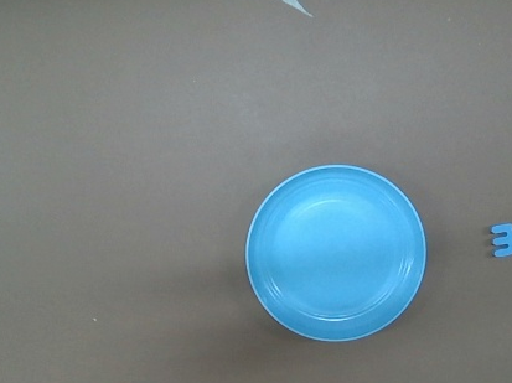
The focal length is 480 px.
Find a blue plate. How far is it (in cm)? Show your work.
Location: (336, 239)
Edges: (246, 252), (425, 252)
Apparent size = 425 − 246 = 179 px
Physical size ≈ 19.8 cm
Depth = focal length × physical size ÷ apparent size = 480 × 19.8 ÷ 179 = 53.1 cm
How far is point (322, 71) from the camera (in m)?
0.53
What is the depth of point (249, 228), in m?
0.53
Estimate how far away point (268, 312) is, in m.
0.56
